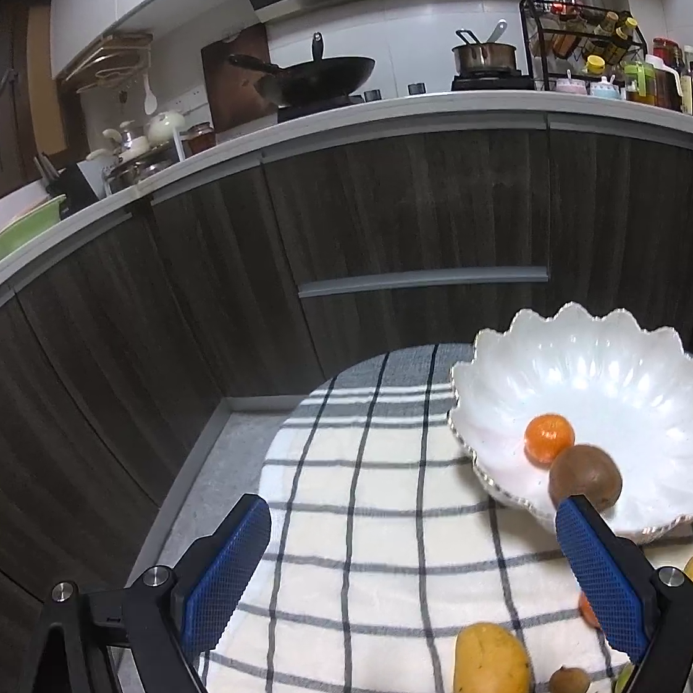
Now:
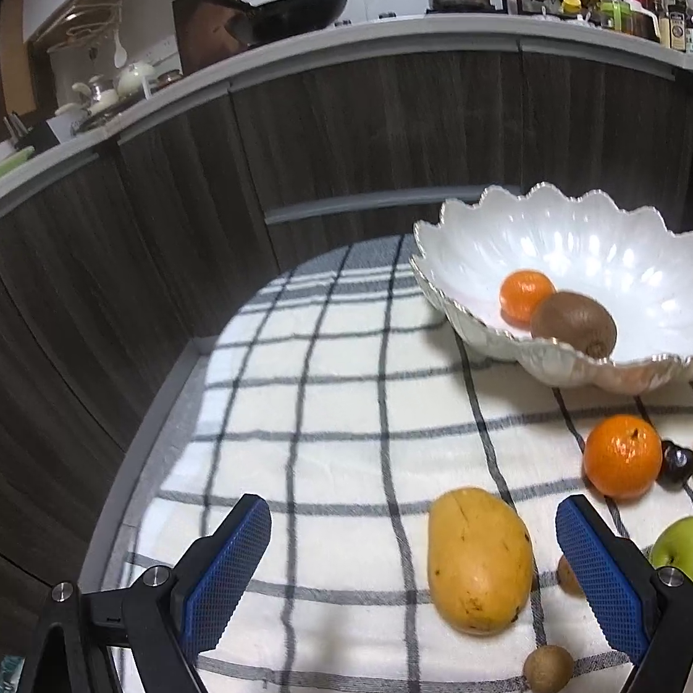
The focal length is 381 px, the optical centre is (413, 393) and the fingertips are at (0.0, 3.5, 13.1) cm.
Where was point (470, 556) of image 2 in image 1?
[484, 680]
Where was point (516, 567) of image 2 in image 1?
[517, 688]
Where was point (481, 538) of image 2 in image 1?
[493, 667]
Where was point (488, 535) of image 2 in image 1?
[499, 665]
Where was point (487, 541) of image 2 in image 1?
[497, 670]
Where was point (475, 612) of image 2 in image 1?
out of view
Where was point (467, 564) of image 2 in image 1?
[482, 685]
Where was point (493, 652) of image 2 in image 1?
out of view
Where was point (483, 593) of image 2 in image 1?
out of view
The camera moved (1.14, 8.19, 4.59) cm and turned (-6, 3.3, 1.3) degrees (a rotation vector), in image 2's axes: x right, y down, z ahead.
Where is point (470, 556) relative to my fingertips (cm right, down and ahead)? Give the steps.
Match in image 1: (484, 680)
Lens distortion: too large to triangulate
Estimated depth ≈ 15.0 cm
Right of the camera ≈ 2.4 cm
Down from the camera ≈ 6.9 cm
Offset = (right, down, depth) − fingertips = (2.4, 6.9, 15.0) − (0.0, 3.5, 13.1) = (2.4, 3.4, 1.9) cm
Would closing now pinch that exact spot? no
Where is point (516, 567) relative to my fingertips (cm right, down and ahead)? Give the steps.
Match in image 1: (517, 688)
Lens distortion: too large to triangulate
Estimated depth ≈ 14.6 cm
Right of the camera ≈ 4.4 cm
Down from the camera ≈ 7.4 cm
Offset = (right, down, depth) − fingertips = (4.4, 7.4, 14.6) − (0.0, 3.5, 13.1) = (4.4, 3.9, 1.5) cm
Would closing now pinch that exact spot? no
